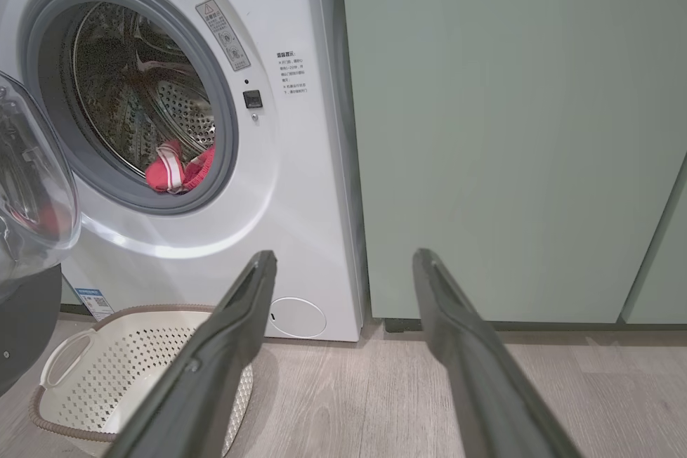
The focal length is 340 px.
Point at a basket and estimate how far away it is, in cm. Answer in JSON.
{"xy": [124, 367], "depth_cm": 68.3}
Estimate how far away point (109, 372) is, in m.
0.651
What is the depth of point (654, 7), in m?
0.356
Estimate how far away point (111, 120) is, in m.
0.627
